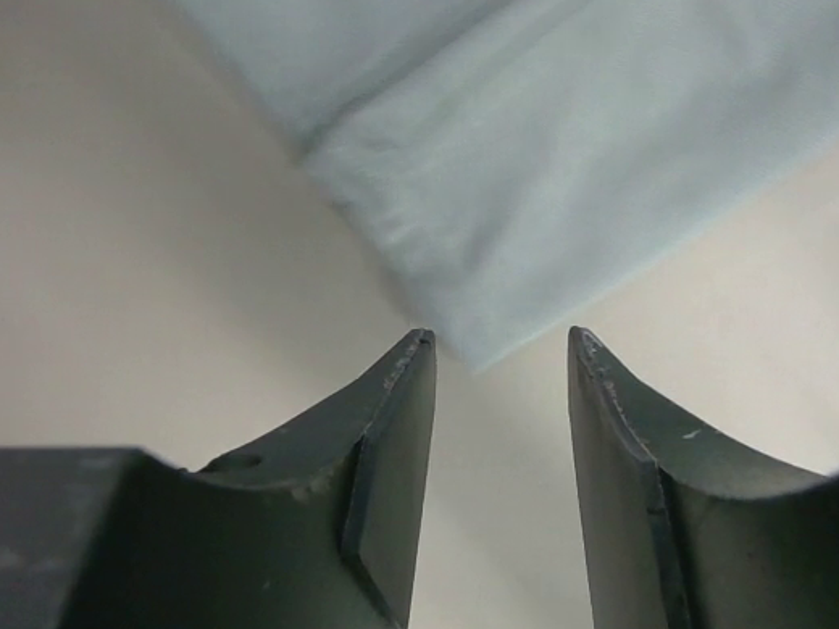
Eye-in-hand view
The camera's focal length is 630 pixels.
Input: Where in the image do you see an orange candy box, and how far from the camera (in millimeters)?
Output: I can't find the orange candy box in this picture.
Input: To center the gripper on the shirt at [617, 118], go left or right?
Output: The shirt at [617, 118]? right.
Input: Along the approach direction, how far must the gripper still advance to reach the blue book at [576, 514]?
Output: I can't answer that: there isn't a blue book in the photo.
